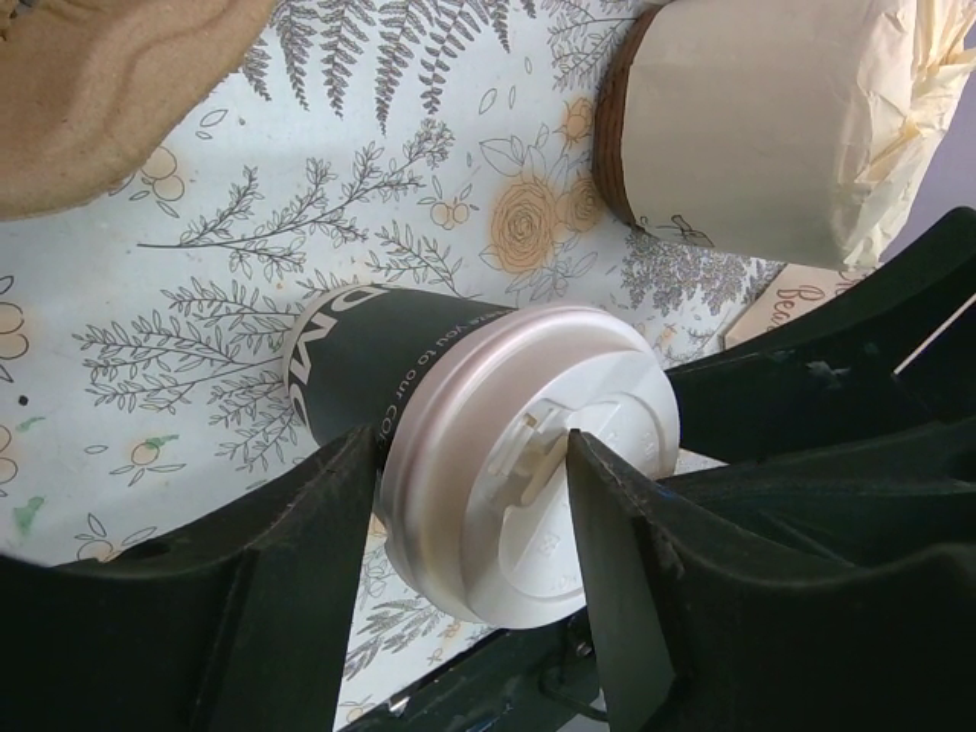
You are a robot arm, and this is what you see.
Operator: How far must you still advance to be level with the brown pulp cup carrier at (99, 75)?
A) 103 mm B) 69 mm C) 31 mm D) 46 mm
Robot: C) 31 mm
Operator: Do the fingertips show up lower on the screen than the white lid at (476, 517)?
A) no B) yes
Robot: A) no
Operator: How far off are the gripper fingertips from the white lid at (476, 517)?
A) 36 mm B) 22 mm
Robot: B) 22 mm
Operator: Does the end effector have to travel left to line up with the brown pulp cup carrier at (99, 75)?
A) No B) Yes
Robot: B) Yes
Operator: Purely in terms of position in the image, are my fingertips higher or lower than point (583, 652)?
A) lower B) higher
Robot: B) higher
